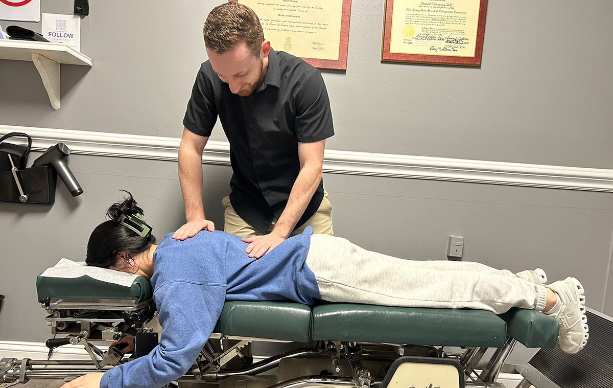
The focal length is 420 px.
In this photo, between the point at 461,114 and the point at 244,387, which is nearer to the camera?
the point at 244,387

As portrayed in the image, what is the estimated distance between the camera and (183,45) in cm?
174

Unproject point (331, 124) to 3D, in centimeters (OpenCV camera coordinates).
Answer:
(9, -25, 153)

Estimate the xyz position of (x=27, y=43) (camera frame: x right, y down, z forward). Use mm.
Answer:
(-1003, -542, 1507)

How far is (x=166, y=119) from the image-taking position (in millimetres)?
1768

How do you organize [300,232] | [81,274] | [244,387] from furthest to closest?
1. [300,232]
2. [244,387]
3. [81,274]

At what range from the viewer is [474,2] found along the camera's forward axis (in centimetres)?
175

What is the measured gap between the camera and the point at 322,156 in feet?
4.96

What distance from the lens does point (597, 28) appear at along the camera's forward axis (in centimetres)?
178

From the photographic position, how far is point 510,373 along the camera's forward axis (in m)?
1.85

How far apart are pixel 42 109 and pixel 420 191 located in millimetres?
1633

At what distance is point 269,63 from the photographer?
145 centimetres

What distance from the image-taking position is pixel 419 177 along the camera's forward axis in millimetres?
1810

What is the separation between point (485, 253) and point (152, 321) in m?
1.40

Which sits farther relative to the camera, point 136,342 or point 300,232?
point 300,232

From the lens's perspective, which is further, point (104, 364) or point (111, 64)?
point (111, 64)

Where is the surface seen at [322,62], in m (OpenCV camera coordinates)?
(0.07, -0.55, 1.75)

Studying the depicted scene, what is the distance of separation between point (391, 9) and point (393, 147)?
0.57m

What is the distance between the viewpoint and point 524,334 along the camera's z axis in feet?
3.69

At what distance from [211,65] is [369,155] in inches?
29.0

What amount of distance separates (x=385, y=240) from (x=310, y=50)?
871mm

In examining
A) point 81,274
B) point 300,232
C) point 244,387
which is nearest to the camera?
point 81,274

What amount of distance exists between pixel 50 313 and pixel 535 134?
1917 millimetres
